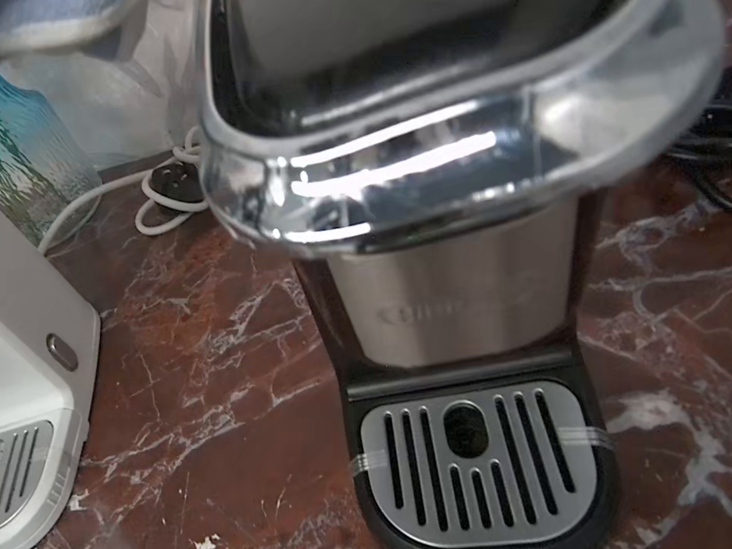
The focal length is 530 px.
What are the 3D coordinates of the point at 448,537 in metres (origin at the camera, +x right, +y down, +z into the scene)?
(0.034, 0.110, 0.249)

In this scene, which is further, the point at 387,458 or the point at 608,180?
the point at 387,458

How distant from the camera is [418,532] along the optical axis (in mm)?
252

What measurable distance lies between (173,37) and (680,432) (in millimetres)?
513

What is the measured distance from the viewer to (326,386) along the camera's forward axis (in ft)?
1.103

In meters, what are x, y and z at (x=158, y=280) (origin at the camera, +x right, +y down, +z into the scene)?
(-0.182, 0.005, 0.435)

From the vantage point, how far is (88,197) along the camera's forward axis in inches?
20.35

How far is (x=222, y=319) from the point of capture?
1.283 feet

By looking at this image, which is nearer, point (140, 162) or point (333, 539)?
point (333, 539)

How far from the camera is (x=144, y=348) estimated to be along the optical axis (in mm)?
389

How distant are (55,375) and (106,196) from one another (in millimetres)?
264

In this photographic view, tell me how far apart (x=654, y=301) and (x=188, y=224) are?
0.352m

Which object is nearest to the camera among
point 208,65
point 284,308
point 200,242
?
point 208,65

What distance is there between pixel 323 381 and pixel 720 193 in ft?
0.824

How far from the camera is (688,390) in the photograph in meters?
0.299

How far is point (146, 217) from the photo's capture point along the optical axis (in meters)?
0.494

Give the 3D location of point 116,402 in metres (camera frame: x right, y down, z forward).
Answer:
(-0.188, 0.090, 0.362)

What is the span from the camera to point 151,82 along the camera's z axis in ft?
1.819

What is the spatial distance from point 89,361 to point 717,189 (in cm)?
42.6

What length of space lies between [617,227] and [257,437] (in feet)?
0.828

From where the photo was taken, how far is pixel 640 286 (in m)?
0.341

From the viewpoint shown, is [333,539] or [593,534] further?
[333,539]

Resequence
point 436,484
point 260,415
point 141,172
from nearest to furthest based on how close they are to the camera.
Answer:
point 436,484 < point 260,415 < point 141,172
